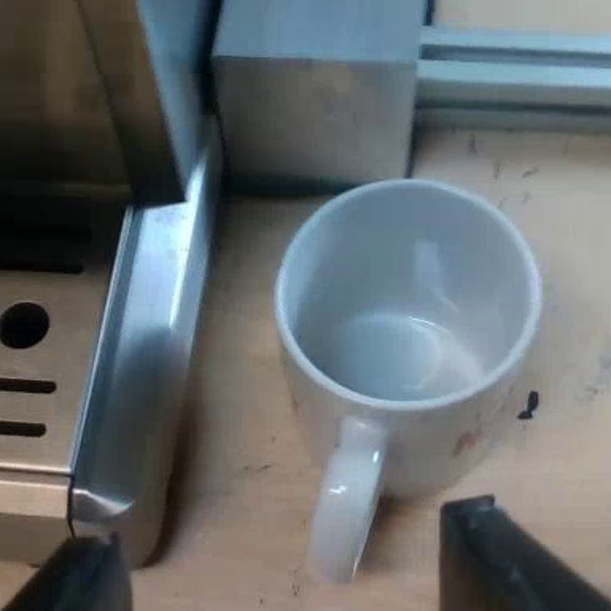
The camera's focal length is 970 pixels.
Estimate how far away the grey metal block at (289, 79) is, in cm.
36.1
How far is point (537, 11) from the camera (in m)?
0.453
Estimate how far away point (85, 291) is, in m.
0.350
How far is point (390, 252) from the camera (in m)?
0.340
